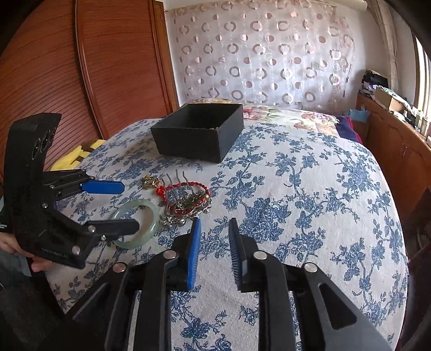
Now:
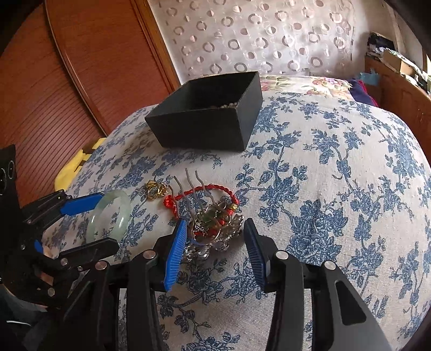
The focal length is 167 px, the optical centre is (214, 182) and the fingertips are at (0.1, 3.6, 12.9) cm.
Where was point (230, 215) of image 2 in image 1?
[203, 201]
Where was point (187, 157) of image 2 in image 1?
[178, 162]
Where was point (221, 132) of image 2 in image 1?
[205, 147]
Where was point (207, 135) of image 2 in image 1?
[195, 148]
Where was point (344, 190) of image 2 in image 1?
[291, 194]
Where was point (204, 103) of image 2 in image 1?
[196, 123]
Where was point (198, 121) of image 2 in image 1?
[189, 136]
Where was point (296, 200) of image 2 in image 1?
[252, 197]
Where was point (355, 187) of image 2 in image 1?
[301, 193]
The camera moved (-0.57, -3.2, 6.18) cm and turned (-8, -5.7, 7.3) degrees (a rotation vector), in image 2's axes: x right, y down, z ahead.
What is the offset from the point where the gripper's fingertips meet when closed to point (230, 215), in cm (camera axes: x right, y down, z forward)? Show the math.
Match in image 1: (203, 201)
Lens distortion: small
Without the rotation = (203, 201) rotated by (8, 5.7, -7.3) degrees = (221, 178)
Shift in y = 178 − 215 = -37 px
Pixels from centre = 178 − 182 = -4 px
Depth = (focal length × move down − pixels from centre × move ahead) ÷ shift = (167 × (-3.2) − (-4) × 6.18) ÷ (-37) = (-534.4 − (-24.72)) ÷ (-37) = -509.68 ÷ (-37) = 13.8 cm
Right of the camera = (x − centre x) × depth ÷ focal length = (230 − 214) × 13.8 ÷ 167 = 1.3 cm
Down from the camera = (y − centre y) × depth ÷ focal length = (215 − 182) × 13.8 ÷ 167 = 2.7 cm
Offset = (right, down, depth) − fingertips = (1.3, 2.7, 13.8) − (0.1, 3.6, 12.9) = (1.2, -0.9, 0.9) cm
If I closed now, would that point be between the fingertips? maybe
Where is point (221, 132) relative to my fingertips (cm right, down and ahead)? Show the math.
Match in image 1: (205, 147)
Lens distortion: too large to triangulate
Depth by eye ≈ 17.1 cm
Right of the camera ≈ 0.7 cm
Down from the camera ≈ -5.3 cm
Offset = (right, down, depth) − fingertips = (0.7, -5.3, 17.1) − (0.1, 3.6, 12.9) = (0.6, -8.9, 4.2) cm
If I closed now, would that point be between the fingertips? no
